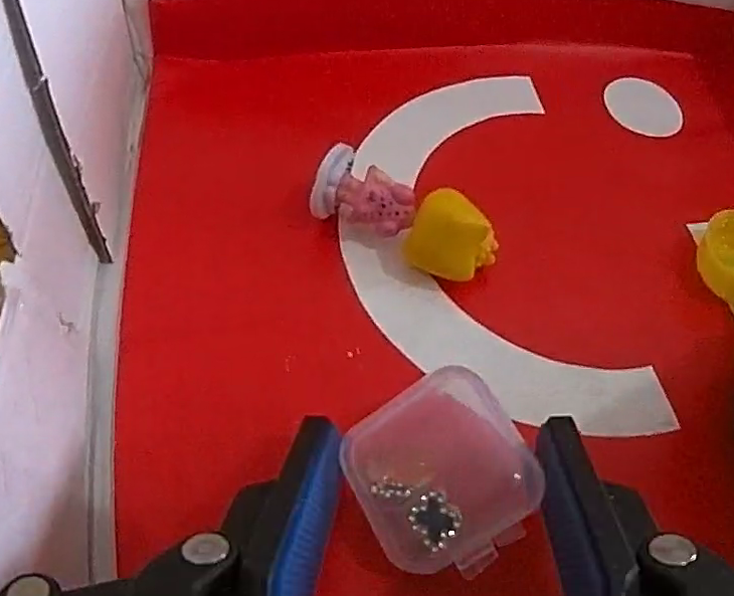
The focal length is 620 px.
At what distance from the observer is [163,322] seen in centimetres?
15.2

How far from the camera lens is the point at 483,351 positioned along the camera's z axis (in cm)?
15.0

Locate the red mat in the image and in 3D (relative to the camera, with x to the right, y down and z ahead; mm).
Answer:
(236, 306), at (-33, 2, 155)

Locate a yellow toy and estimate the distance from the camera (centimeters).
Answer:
[452, 235], 15.1 centimeters

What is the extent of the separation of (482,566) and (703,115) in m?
0.190

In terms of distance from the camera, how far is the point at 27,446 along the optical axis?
0.101 meters

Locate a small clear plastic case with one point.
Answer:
[437, 471]

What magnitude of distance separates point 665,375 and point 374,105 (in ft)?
0.408

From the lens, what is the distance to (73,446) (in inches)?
4.84

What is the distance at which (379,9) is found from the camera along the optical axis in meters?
0.198

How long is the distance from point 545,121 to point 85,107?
14.7cm

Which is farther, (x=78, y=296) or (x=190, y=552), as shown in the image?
(x=78, y=296)

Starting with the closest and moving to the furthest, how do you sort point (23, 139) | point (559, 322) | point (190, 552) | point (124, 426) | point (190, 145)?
point (190, 552), point (23, 139), point (124, 426), point (559, 322), point (190, 145)

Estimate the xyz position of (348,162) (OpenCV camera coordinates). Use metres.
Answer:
(-0.005, -0.036, 0.162)

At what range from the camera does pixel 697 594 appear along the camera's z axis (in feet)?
0.209

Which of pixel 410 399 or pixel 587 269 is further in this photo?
pixel 587 269

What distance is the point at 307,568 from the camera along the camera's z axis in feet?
0.290

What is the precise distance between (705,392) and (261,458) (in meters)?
0.113

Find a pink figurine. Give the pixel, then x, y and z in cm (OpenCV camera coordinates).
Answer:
[362, 195], at (-0.1, -2.6, 15.6)

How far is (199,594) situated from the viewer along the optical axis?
0.072 meters

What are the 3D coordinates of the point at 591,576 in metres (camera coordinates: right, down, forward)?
(0.030, 0.039, 0.075)
